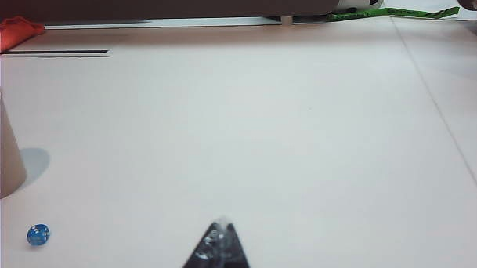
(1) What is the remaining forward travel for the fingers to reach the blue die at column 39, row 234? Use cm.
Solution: 11.3 centimeters
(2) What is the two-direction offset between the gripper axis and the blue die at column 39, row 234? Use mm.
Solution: left 164 millimeters; down 167 millimeters
